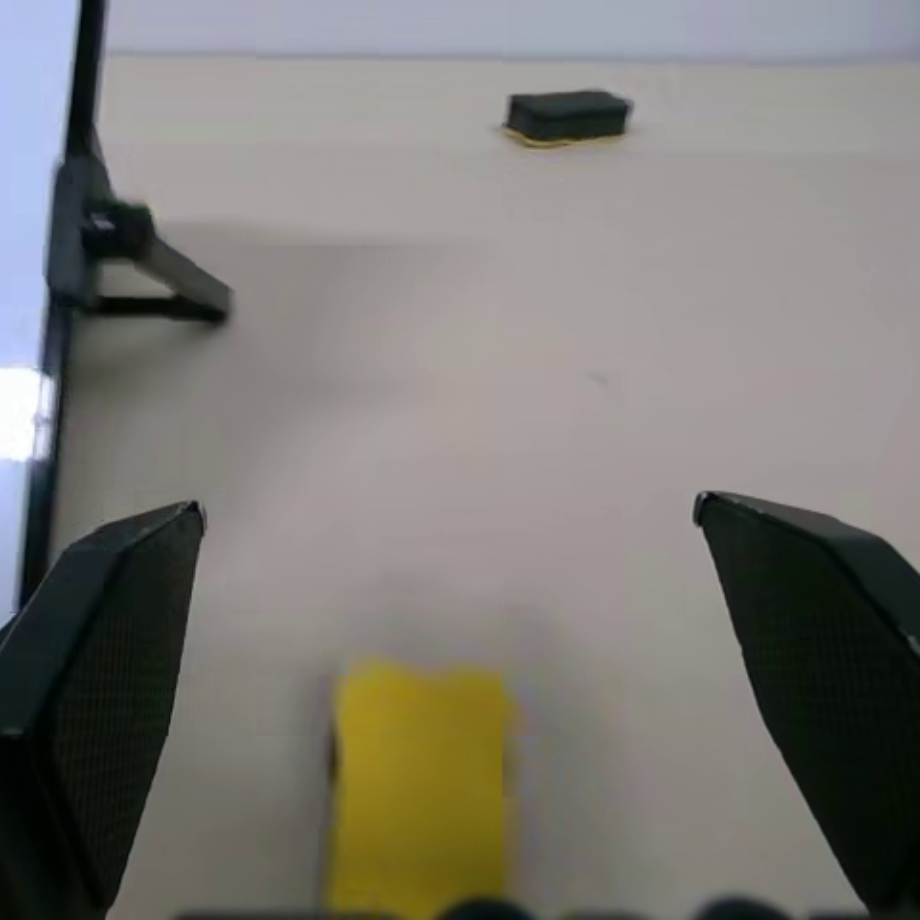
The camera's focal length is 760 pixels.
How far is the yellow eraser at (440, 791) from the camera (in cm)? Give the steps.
Real span ~ 3.2 cm
Edge pixels: (330, 785), (506, 795)
Apparent span = sqrt((506 - 330)**2 + (795 - 785)**2) = 176 px
Depth = focal length * real span / apparent span = 760 * 3.2 / 176 = 13.8 cm
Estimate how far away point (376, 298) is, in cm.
28.2
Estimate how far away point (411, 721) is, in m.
0.143
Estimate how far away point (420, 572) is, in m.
0.191
